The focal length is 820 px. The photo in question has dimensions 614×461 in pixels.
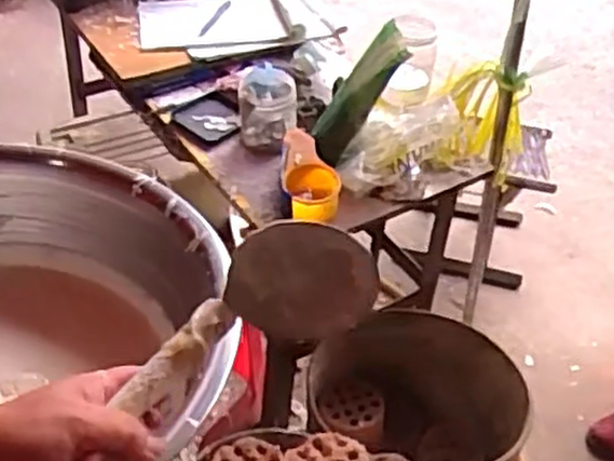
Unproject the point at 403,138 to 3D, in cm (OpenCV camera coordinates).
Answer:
(13.5, -13.1, 115.5)

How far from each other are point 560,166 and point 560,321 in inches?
25.83

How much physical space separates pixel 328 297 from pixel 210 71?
90.8 cm

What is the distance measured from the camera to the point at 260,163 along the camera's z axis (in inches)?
48.70

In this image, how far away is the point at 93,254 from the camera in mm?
1040

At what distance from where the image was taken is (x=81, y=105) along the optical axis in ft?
6.494

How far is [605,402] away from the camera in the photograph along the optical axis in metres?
1.753

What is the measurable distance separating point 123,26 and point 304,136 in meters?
0.495

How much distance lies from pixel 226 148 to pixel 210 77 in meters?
0.188

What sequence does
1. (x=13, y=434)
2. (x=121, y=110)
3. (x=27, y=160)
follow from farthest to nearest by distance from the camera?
(x=121, y=110) → (x=27, y=160) → (x=13, y=434)

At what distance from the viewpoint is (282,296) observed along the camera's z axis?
1.825 ft

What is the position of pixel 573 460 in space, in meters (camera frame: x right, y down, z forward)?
(0.516, 0.443, 1.648)

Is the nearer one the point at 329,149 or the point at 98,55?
the point at 329,149

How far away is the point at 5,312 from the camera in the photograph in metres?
1.046

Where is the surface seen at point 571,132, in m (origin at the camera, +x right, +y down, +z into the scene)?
(0.844, -0.320, 2.646)

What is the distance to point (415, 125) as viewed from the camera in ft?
3.816

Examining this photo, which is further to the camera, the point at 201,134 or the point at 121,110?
the point at 121,110

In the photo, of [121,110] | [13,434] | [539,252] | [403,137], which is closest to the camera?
[13,434]

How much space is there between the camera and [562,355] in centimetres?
186.8

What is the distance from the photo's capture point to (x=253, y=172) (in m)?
1.216

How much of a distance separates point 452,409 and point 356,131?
426 millimetres

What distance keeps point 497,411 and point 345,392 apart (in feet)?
0.734

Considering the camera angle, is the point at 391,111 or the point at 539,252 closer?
the point at 391,111
